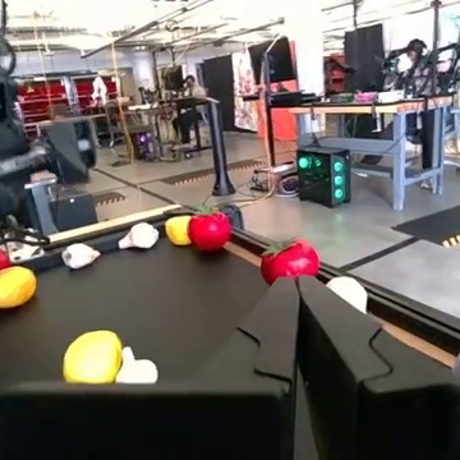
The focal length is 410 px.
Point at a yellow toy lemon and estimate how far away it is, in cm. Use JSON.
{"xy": [91, 363], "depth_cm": 35.8}
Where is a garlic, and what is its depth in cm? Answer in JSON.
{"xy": [142, 237], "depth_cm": 71.0}
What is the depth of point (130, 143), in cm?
527.2
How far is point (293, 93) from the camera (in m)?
4.065
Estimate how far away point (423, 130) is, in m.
3.637
